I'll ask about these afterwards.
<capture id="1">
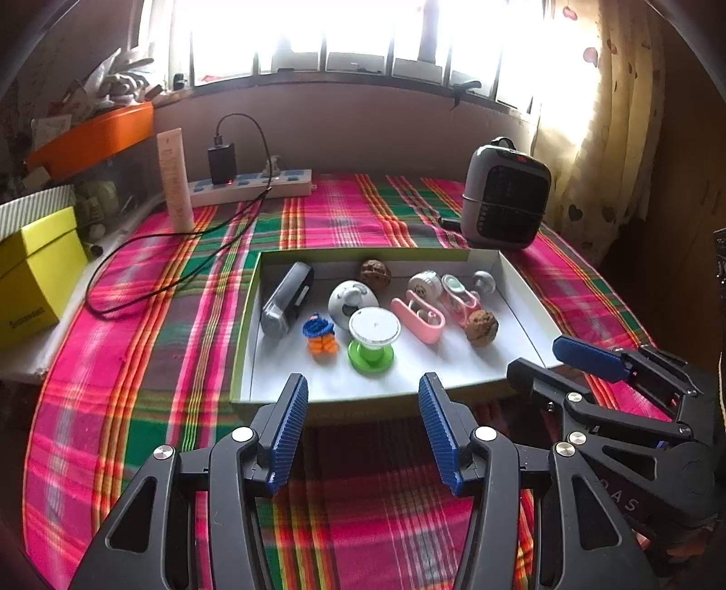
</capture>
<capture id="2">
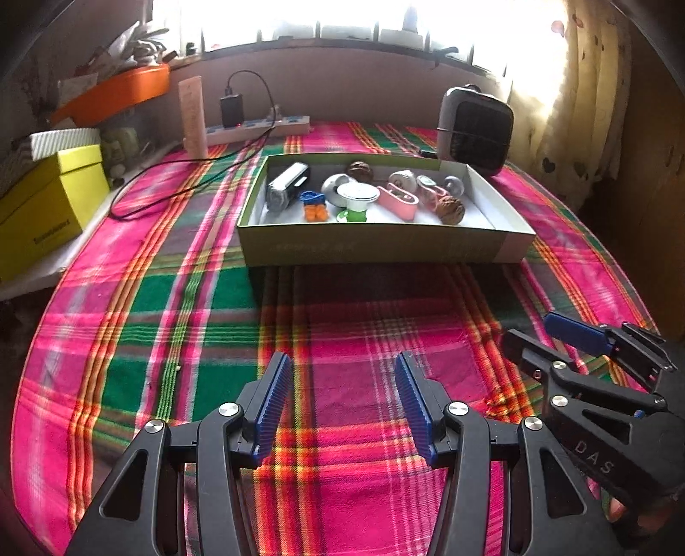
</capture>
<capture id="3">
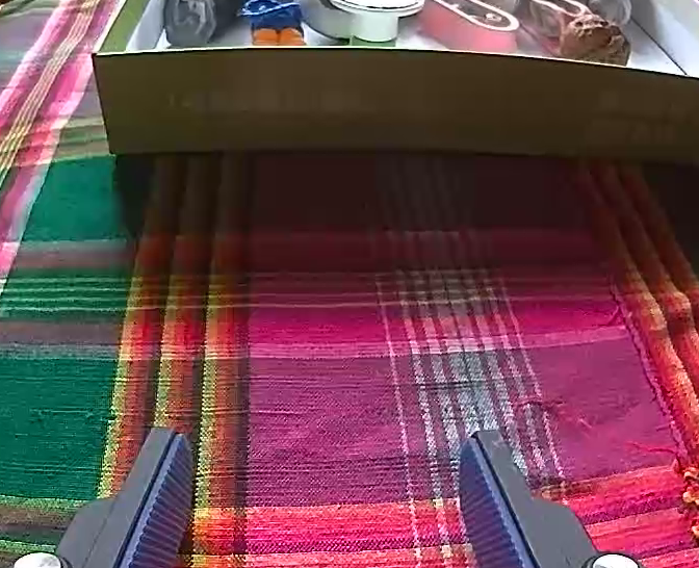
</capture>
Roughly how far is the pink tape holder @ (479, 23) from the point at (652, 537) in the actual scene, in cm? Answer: 19.3
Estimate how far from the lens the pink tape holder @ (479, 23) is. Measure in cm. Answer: 23.1
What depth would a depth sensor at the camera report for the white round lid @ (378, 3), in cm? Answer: 20.3
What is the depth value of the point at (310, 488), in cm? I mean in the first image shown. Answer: 13.3
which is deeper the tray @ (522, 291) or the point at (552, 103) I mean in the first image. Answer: point at (552, 103)
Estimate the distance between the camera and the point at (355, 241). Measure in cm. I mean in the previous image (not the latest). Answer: 17.5
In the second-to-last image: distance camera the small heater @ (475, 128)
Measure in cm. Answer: 28.9
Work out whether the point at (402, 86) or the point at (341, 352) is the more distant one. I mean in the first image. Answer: point at (402, 86)
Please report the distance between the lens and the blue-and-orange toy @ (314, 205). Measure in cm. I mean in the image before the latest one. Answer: 22.0
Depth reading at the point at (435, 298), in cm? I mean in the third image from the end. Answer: 23.8
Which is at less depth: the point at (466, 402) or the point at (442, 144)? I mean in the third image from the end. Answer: point at (466, 402)
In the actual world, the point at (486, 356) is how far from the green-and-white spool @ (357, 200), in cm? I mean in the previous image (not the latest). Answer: 14.4
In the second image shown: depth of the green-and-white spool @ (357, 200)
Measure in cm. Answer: 19.3
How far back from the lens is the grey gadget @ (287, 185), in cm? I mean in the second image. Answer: 22.0
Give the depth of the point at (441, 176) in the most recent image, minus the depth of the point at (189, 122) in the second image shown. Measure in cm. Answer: -10.4
